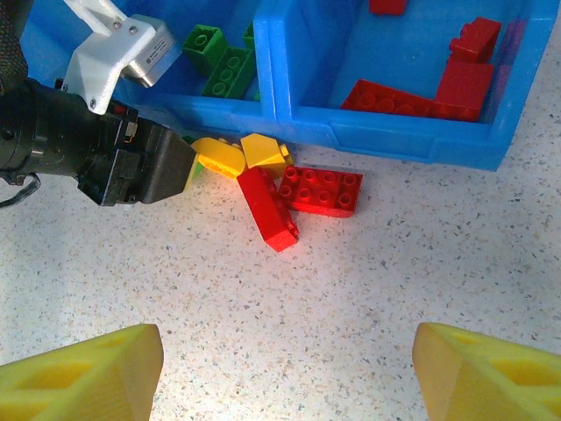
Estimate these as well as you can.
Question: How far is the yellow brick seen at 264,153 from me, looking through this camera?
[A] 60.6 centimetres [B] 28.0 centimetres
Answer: B

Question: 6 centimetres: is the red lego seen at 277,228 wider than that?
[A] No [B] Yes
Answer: A

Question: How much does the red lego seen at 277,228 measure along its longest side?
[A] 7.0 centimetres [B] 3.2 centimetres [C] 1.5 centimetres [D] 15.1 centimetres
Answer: A

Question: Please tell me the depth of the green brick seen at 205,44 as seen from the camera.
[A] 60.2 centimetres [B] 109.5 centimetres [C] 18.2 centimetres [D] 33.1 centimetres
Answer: D

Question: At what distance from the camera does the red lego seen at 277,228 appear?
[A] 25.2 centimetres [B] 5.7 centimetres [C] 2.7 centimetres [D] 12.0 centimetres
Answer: A

